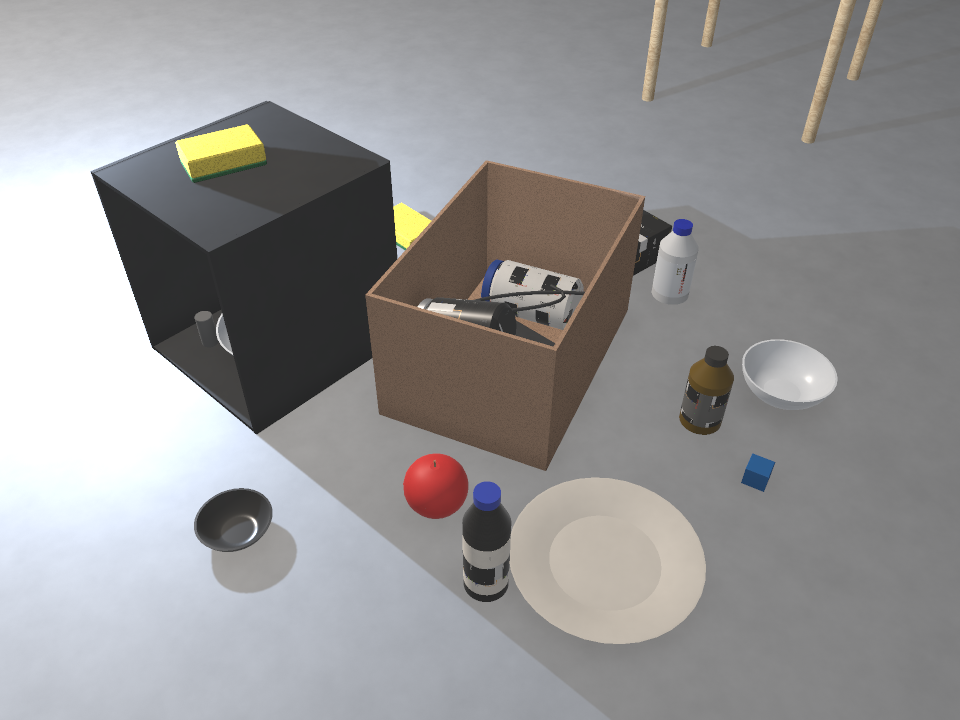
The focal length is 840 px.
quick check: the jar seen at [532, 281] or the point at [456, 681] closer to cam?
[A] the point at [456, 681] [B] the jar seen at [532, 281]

[A]

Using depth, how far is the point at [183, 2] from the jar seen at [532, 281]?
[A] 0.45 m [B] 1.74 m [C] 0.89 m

[B]

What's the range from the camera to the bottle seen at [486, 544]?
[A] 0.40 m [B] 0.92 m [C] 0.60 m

[B]

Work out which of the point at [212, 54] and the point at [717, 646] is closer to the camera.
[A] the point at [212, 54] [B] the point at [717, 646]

[B]

